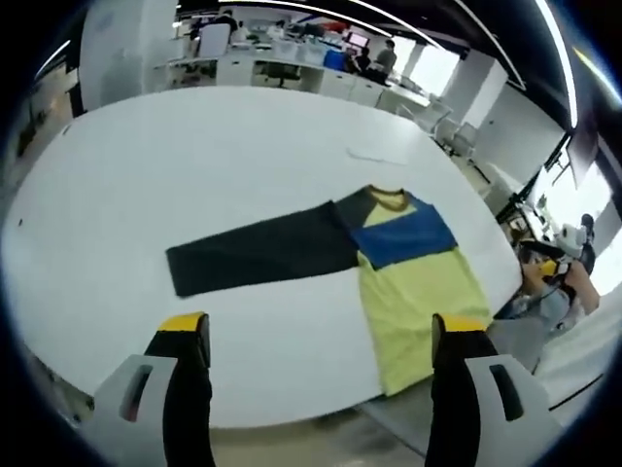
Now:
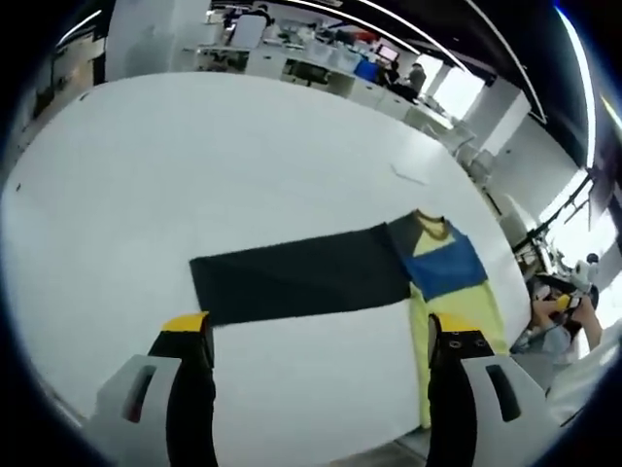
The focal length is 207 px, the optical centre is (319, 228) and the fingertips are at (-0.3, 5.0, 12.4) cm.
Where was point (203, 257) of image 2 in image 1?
[176, 247]
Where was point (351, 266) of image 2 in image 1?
[297, 240]
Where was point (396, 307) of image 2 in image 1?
[344, 275]
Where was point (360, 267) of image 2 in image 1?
[305, 240]
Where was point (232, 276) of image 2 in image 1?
[198, 259]
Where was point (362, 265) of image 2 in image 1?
[308, 239]
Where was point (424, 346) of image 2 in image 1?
[377, 311]
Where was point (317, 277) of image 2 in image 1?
[266, 252]
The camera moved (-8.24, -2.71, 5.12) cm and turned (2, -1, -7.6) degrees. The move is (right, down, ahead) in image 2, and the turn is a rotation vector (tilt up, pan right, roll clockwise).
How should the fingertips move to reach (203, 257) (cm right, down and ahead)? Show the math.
Same point in image 1: (176, 247)
Lens distortion: too large to triangulate
Estimated depth: about 23.0 cm
Right of the camera: about -14.7 cm
Down from the camera: about 3.7 cm
Offset = (right, down, depth) - fingertips = (-14.7, 3.7, 23.0) - (-0.3, 5.0, 12.4) = (-14.4, -1.3, 10.6) cm
If I closed now, would that point be between the fingertips? no
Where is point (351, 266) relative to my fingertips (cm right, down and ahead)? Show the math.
Same point in image 1: (297, 240)
Lens distortion: small
Without the rotation = (297, 240) rotated by (-2, 1, 7.6) degrees = (299, 244)
Disparity in x = 299 - 351 = -52 px
Pixels from centre = 299 - 319 = -20 px
Depth = (focal length * move right - pixels from centre * move ahead) / disparity = (207 * (-8.24) - (-20) * 5.12) / (-52) = (-1705.68 - (-102.4)) / (-52) = -1603.28 / (-52) = 30.8 cm
Right of the camera = (x - centre x) * depth / focal length = (351 - 319) * 30.8 / 207 = 4.8 cm
Down from the camera = (y - centre y) * depth / focal length = (266 - 228) * 30.8 / 207 = 5.7 cm
Offset = (right, down, depth) - fingertips = (4.8, 5.7, 30.8) - (-0.3, 5.0, 12.4) = (5.1, 0.7, 18.4) cm
If I closed now, would that point be between the fingertips? no
